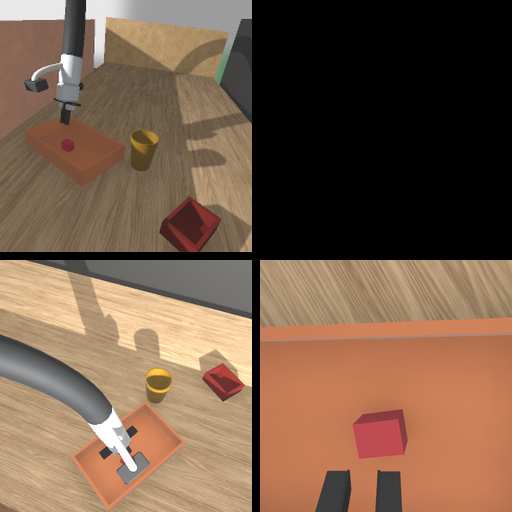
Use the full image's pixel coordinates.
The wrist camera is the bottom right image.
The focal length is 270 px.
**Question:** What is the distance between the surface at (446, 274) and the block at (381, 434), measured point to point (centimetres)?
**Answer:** approx. 10.4cm

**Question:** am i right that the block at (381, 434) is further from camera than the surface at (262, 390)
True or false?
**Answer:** false

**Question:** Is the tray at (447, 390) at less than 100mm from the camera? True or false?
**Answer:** false

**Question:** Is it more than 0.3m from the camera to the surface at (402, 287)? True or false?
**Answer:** false

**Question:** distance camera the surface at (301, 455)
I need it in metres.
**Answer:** approx. 0.199m

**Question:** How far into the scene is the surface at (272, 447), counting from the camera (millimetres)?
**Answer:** approx. 202mm

